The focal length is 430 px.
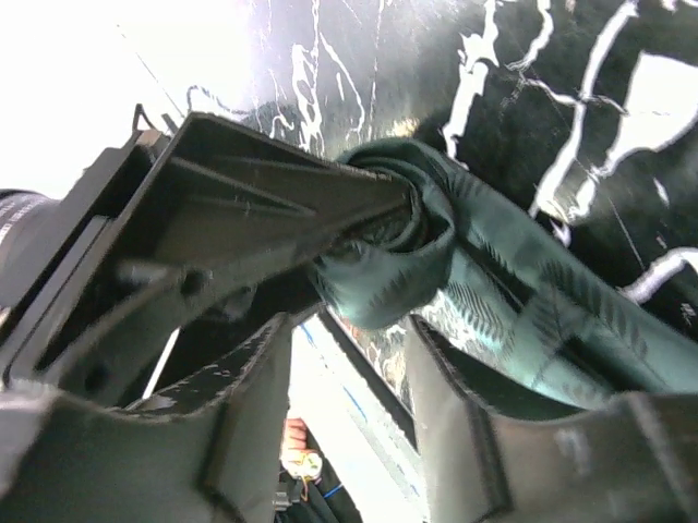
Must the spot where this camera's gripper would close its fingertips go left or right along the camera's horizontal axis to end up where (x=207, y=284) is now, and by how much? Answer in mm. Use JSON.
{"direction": "left", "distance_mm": 40}

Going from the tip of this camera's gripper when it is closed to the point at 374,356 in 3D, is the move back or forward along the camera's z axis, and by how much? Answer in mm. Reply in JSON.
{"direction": "forward", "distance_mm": 157}

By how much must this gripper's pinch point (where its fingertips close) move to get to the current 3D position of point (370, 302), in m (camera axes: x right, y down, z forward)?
(0.008, -0.007, 0.001)

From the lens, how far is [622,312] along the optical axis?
108mm

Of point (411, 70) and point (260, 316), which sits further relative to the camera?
point (260, 316)

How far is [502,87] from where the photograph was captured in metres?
0.112

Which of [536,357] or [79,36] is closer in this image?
[536,357]

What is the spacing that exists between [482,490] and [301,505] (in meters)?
1.087

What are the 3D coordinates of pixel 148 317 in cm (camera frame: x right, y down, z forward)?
(-5.3, 1.3, 11.0)

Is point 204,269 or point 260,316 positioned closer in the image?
point 204,269

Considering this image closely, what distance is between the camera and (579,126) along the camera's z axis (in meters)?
0.099

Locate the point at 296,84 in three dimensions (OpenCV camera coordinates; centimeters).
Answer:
(-2.9, -9.1, 21.3)

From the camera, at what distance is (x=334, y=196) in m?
0.146

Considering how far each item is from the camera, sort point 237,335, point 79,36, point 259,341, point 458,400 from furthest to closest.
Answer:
point 79,36, point 237,335, point 259,341, point 458,400

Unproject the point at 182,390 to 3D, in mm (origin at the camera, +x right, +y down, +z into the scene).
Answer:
(-33, 24, 82)

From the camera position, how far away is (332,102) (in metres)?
0.191

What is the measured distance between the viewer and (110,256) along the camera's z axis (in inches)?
4.44

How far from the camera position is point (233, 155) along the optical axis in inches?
6.00

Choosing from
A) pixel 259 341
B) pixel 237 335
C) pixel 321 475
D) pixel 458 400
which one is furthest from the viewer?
pixel 321 475

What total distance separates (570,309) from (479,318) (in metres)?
0.041

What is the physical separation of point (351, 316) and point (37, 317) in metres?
0.094

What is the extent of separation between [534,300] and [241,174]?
0.347 feet

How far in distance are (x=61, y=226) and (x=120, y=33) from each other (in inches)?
24.79

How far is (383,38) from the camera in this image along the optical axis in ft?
0.468

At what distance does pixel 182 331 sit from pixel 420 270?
0.309 feet

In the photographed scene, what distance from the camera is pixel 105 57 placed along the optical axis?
2.143ft

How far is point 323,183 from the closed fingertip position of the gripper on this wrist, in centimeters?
4.9
